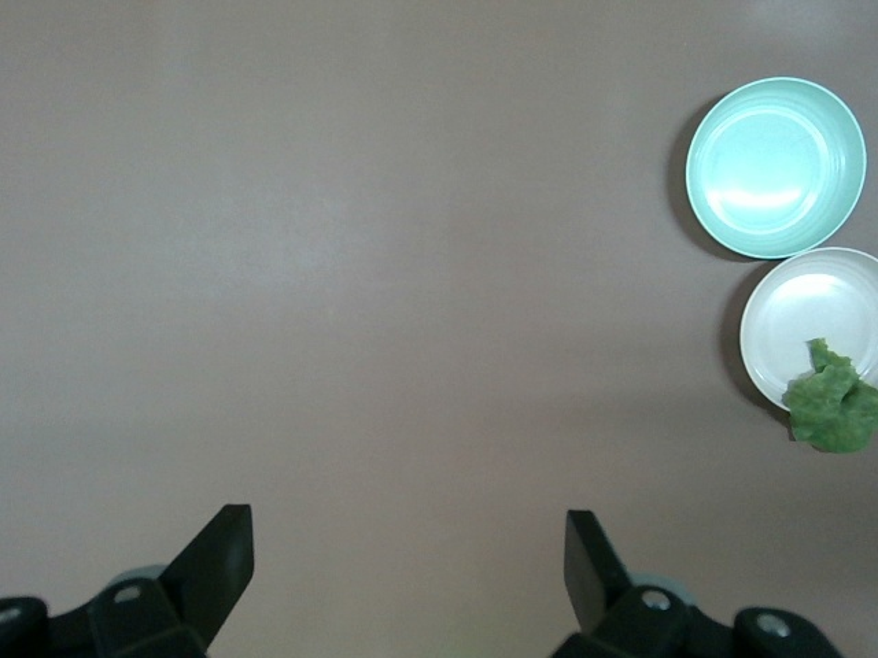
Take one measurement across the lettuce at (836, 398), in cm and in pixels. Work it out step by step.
Real span ≈ 10.6 cm
Opposite edges: (815, 446), (852, 365)
Span in the image = √((852 − 815)² + (446 − 365)²) = 89 px
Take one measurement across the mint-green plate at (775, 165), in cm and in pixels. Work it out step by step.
Real span ≈ 19.8 cm
Opposite edges: (776, 78), (776, 258)
Span in the image = 258 − 78 = 180 px
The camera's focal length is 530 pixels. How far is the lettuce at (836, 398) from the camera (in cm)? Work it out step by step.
Depth = focal length × real span ÷ span in the image = 530 × 10.6 ÷ 89 = 63.1 cm
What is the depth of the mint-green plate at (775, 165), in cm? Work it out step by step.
Depth = focal length × real span ÷ span in the image = 530 × 19.8 ÷ 180 = 58.3 cm
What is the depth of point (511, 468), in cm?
66.2
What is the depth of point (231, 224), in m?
0.643
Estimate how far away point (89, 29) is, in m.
0.624
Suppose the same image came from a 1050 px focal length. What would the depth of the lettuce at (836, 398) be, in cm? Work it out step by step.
Depth = focal length × real span ÷ span in the image = 1050 × 10.6 ÷ 89 = 125.1 cm
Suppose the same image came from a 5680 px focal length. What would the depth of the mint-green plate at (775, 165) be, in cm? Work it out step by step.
Depth = focal length × real span ÷ span in the image = 5680 × 19.8 ÷ 180 = 624.8 cm
